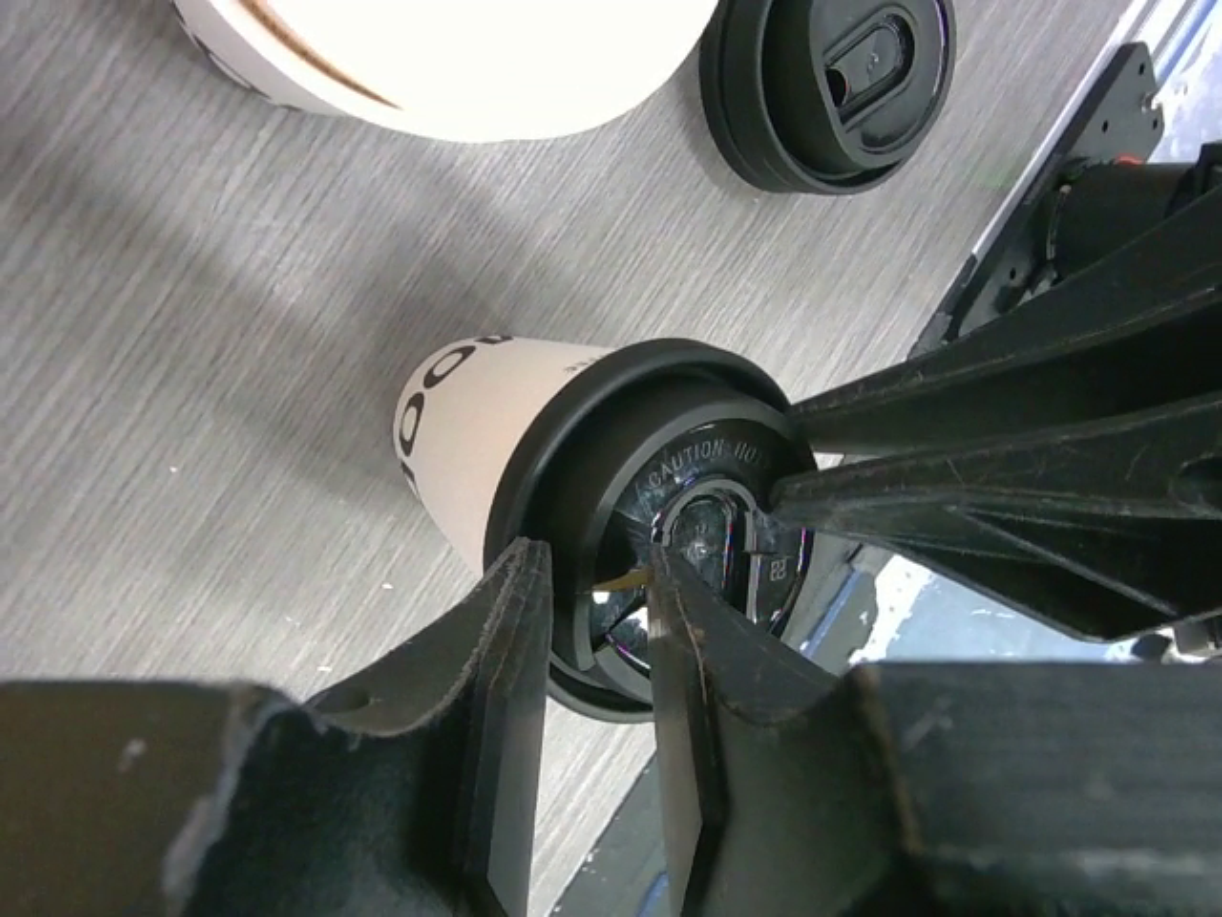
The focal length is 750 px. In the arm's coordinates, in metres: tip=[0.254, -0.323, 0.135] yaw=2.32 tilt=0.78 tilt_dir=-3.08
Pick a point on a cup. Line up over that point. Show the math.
Cup: pixel (600, 453)
Where the gripper would land: (595, 554)
Gap right in the image ~ 0.004 m
Gap up in the image ~ 0.018 m
Image right, in the arm's axes = (cos(yaw), sin(yaw)) = (cos(2.32), sin(2.32)) = (-0.681, 0.732)
Image up, in the arm's axes = (-sin(yaw), cos(yaw)) = (-0.732, -0.681)
Move = gap right * image right + gap up * image up = 0.004 * (-0.681, 0.732) + 0.018 * (-0.732, -0.681) = (-0.016, -0.009) m
Goal = tip + move = (0.254, -0.323) + (-0.016, -0.009) = (0.238, -0.332) m
Distance to move = sqrt((-0.016)**2 + (-0.009)**2) = 0.018 m
Lined up already (within 0.02 m)? 0.018 < 0.02, so yes
